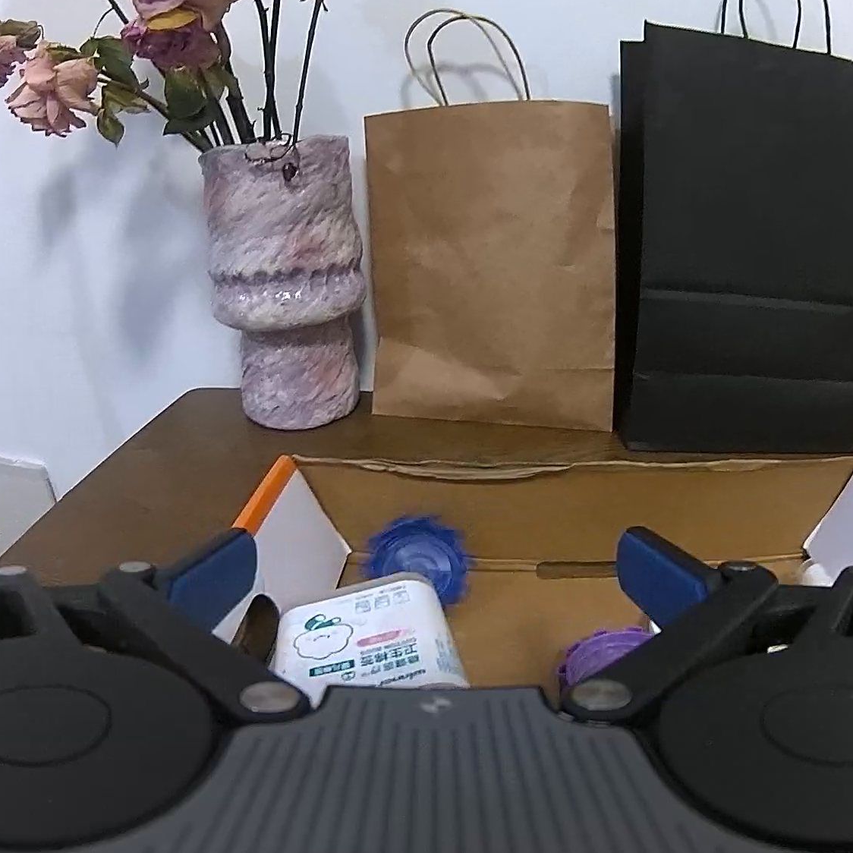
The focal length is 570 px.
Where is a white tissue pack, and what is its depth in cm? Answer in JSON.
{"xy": [366, 634], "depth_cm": 17.7}
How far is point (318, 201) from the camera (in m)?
0.412
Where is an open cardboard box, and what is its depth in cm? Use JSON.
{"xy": [564, 517], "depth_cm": 29.4}
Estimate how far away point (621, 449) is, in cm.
44.1
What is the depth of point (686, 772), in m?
0.044
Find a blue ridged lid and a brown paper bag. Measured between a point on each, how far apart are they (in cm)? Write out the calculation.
Blue ridged lid: at (416, 555), depth: about 27.7 cm
Brown paper bag: at (492, 259), depth: about 44.7 cm
Offset across the image: about 19.7 cm
Depth offset = 44.7 - 27.7 = 17.0 cm
Straight-line distance = sqrt(offset across the image^2 + depth offset^2) = sqrt(19.7^2 + 17.0^2) = 26.0 cm
